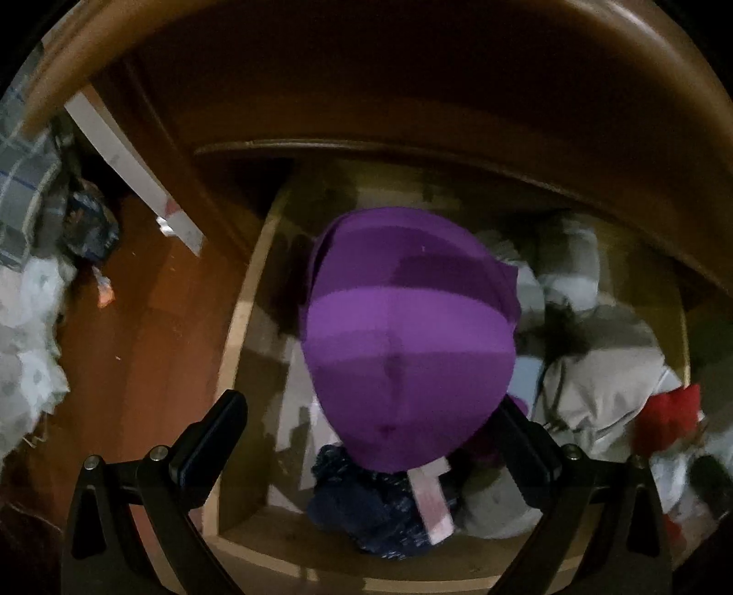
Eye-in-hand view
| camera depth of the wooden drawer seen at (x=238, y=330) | 15.2 cm |
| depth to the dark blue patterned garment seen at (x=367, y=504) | 12.4 cm |
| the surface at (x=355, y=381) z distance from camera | 9.3 cm |
